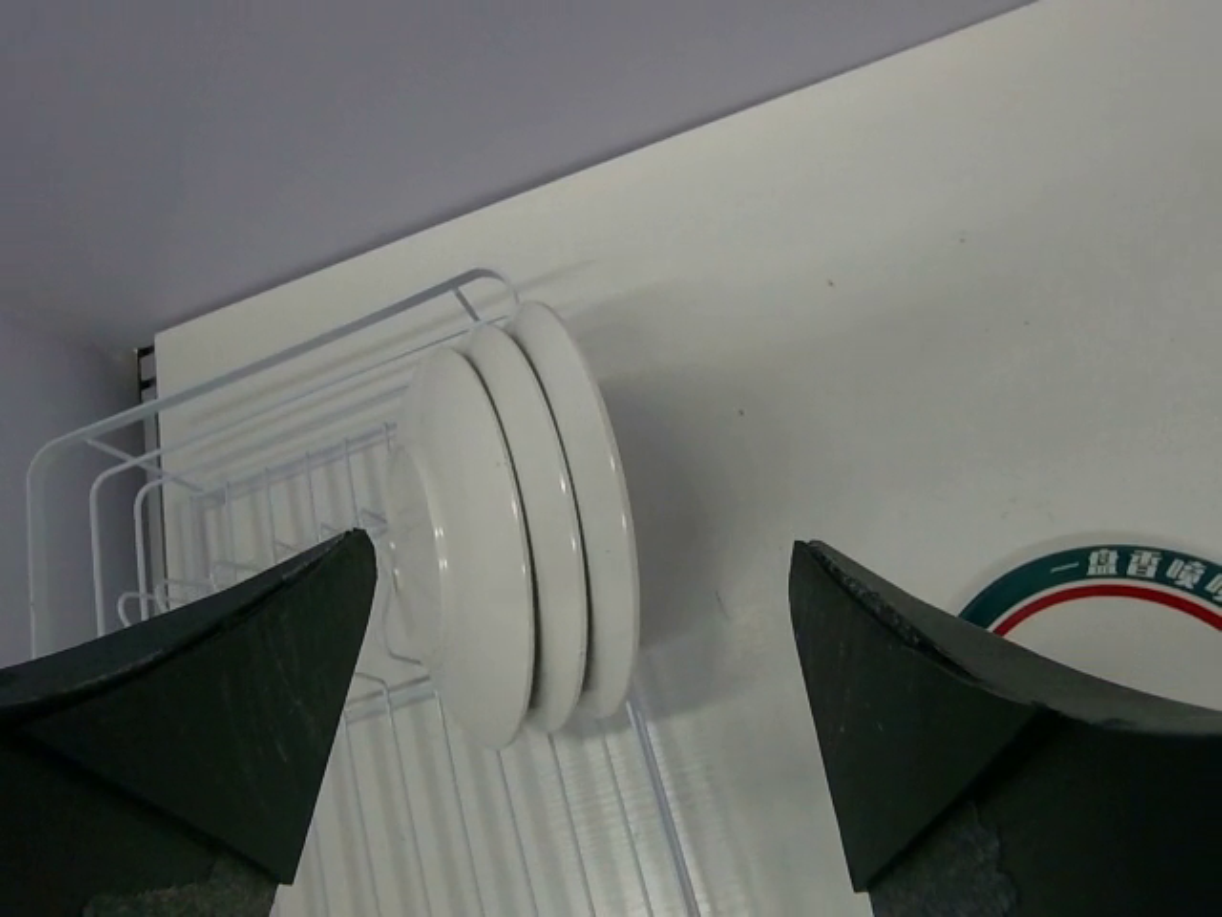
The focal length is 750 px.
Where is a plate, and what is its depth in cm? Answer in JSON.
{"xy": [587, 438], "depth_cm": 28.5}
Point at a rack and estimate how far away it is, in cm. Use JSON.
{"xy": [434, 822], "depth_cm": 43.5}
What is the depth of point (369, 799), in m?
0.448
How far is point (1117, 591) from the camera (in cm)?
37.4
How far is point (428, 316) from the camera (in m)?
0.533
